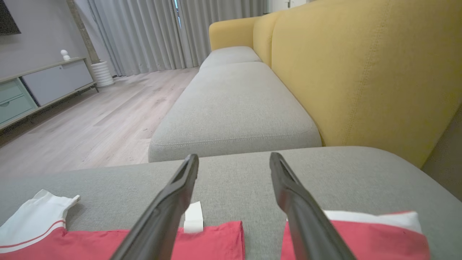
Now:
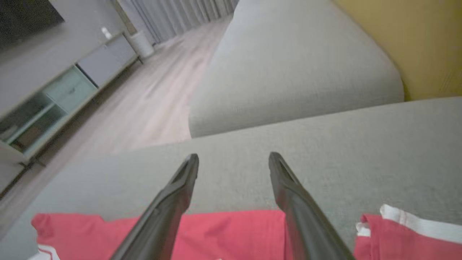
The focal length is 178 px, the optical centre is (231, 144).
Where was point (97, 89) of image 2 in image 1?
[38, 107]
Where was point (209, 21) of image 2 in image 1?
[175, 68]
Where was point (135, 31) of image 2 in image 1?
[98, 60]
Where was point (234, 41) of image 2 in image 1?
[199, 88]
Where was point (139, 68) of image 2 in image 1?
[93, 95]
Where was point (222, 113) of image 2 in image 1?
[185, 143]
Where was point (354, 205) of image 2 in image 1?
hidden
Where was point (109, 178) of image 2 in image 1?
[56, 193]
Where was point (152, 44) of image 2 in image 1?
[113, 76]
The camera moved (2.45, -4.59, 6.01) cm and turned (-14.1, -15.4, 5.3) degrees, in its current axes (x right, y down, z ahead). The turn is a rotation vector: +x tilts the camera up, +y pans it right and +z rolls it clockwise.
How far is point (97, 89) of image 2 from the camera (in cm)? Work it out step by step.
Match in image 1: (38, 107)
Lens distortion: too large to triangulate
Depth ≈ 200.4 cm
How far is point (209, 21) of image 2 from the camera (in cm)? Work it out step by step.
Match in image 1: (175, 68)
Lens distortion: small
Without the rotation = (175, 68) rotated by (14.1, 15.4, -5.3) degrees = (211, 19)
Parallax in x = 211 - 209 = 2 px, too small to triangulate
Depth ≈ 308.5 cm
